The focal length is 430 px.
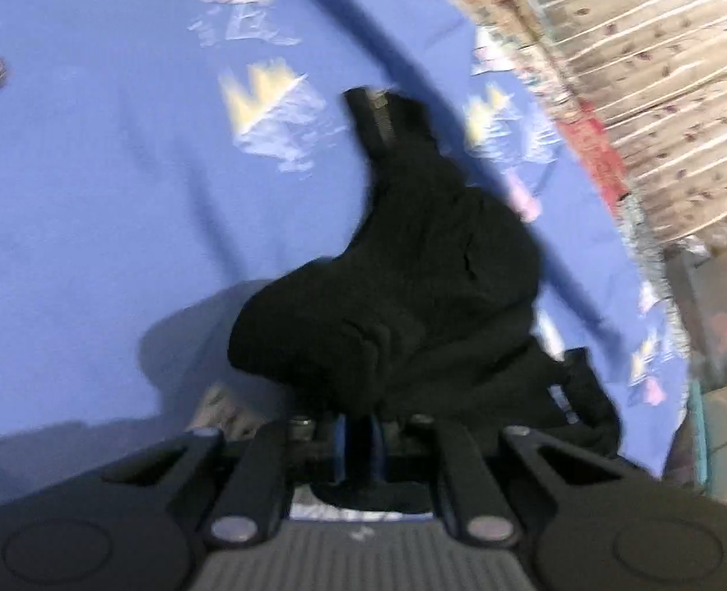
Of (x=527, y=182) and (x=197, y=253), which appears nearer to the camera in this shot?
(x=197, y=253)

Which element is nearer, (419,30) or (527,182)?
(419,30)

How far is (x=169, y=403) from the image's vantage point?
0.189m

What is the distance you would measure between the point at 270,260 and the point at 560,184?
1.693ft

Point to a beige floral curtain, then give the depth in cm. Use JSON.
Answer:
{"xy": [670, 44], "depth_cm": 89.0}

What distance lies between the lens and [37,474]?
13.1 centimetres

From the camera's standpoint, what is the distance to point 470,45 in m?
0.524

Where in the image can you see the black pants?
[408,259]

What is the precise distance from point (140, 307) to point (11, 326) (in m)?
0.067

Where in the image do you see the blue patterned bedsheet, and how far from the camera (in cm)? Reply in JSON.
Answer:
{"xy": [89, 188], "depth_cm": 18.7}

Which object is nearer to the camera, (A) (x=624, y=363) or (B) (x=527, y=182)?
(B) (x=527, y=182)

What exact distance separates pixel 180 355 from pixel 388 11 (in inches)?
18.78

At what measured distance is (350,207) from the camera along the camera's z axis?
344 mm

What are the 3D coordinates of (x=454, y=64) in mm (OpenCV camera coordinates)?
(119, -303, 507)

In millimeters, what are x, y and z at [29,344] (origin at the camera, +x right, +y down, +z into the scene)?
(-145, 20, 147)

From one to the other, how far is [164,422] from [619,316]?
770mm

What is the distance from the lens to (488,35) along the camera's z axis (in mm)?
543

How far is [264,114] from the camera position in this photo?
0.297m

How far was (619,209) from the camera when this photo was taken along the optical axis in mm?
851

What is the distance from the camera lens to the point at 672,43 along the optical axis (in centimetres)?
88.5
